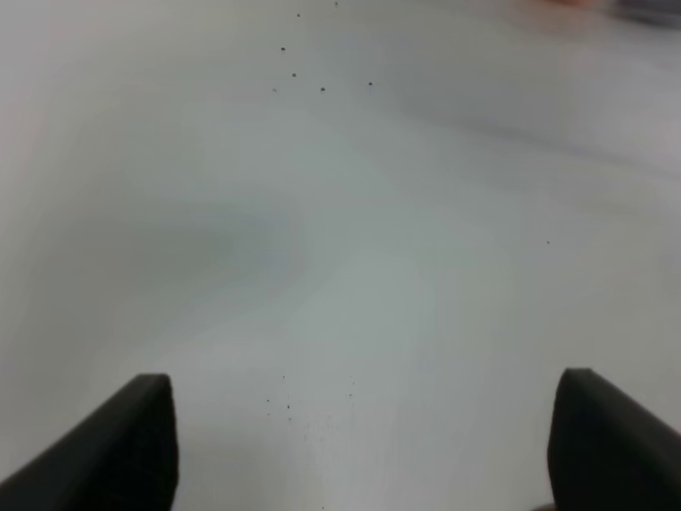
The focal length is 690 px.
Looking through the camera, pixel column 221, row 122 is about 465 mm away.
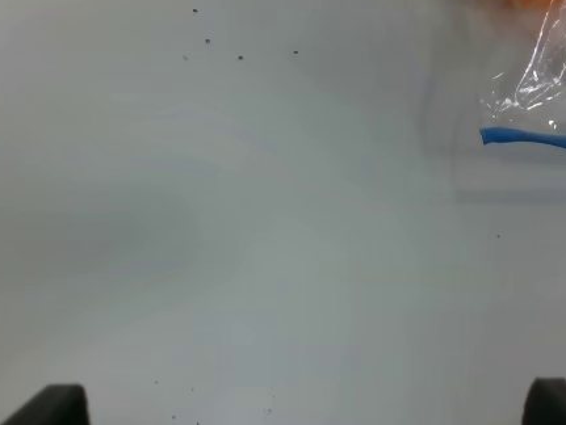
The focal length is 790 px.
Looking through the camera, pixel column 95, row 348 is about 368 mm away.
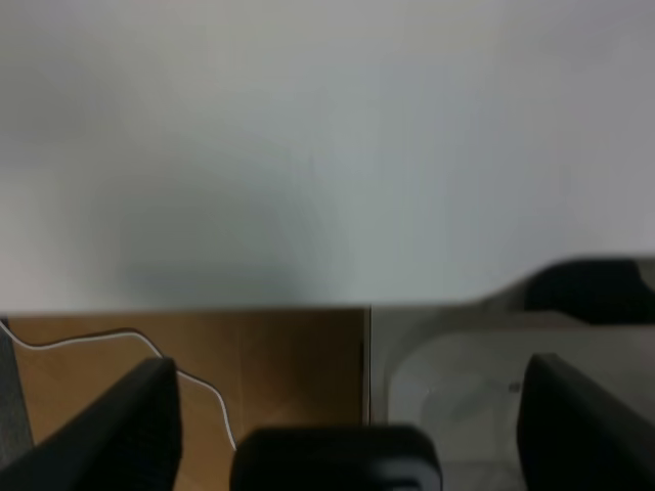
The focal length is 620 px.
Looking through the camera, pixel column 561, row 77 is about 262 mm away.
